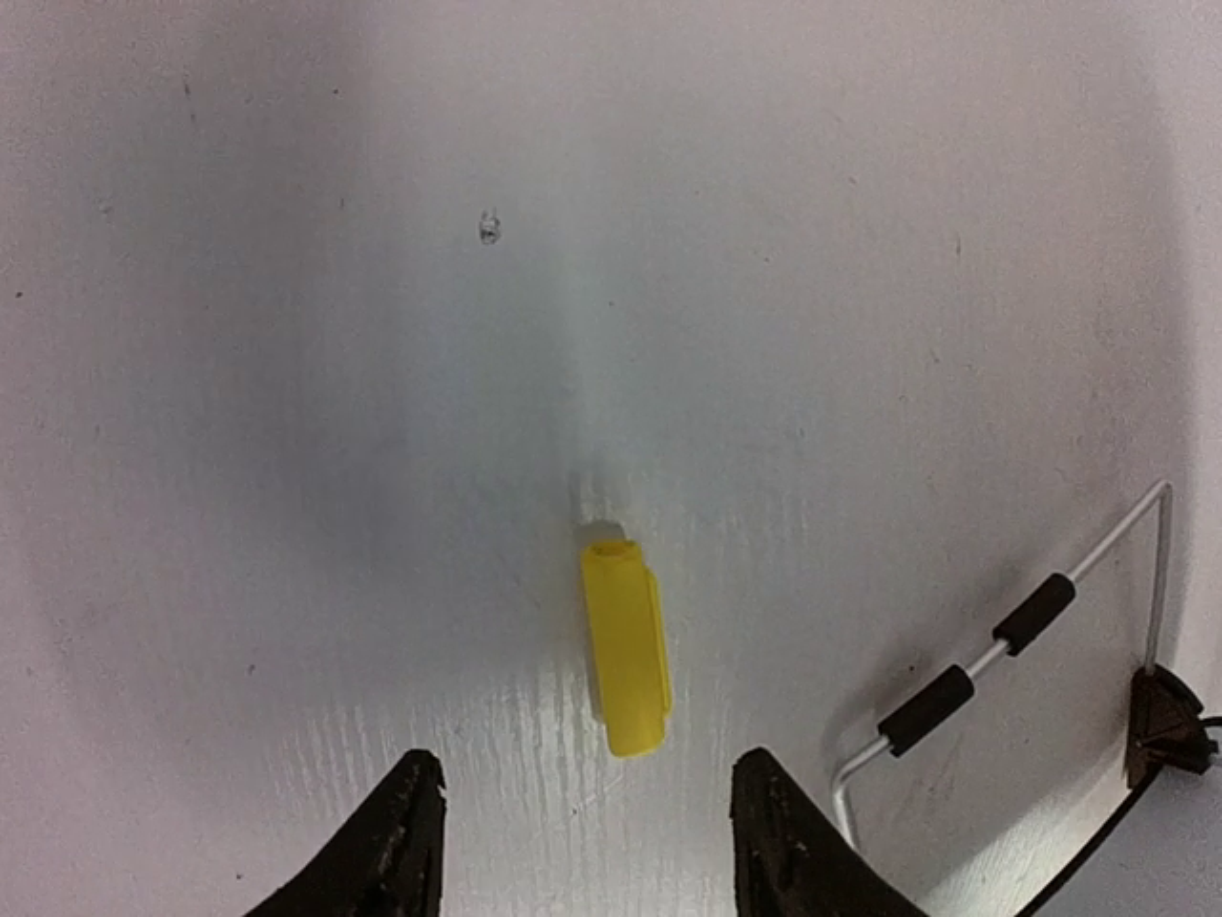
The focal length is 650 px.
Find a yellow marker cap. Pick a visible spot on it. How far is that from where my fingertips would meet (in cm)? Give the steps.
Where the fingertips would meet: pixel (596, 775), depth ≈ 9.4 cm
Yellow marker cap: pixel (621, 587), depth ≈ 11.2 cm
Ahead = object depth - fingertip depth = 11.2 - 9.4 = 1.8 cm
Right of the fingertips ≈ 0.4 cm
Down from the fingertips ≈ -2.7 cm
Total distance = √(ahead² + right² + down²) = √(1.8² + 0.4² + (-2.7)²) = 3.3 cm
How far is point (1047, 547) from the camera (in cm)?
16.1
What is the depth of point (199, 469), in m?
0.10
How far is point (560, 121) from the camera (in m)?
0.11
